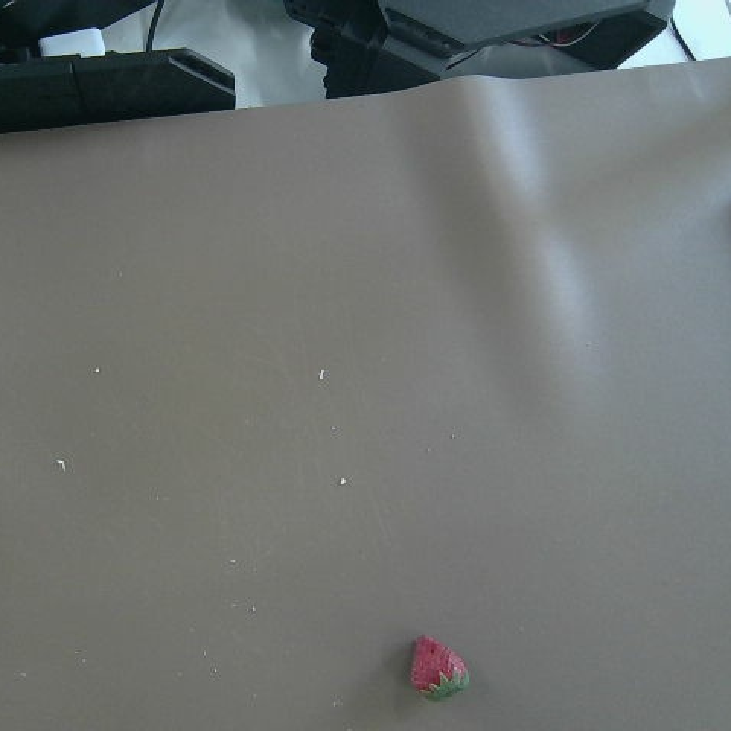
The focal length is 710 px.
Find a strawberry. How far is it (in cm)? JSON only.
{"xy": [439, 670], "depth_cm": 41.3}
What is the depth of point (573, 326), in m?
0.498
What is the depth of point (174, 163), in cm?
49.6
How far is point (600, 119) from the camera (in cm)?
53.9
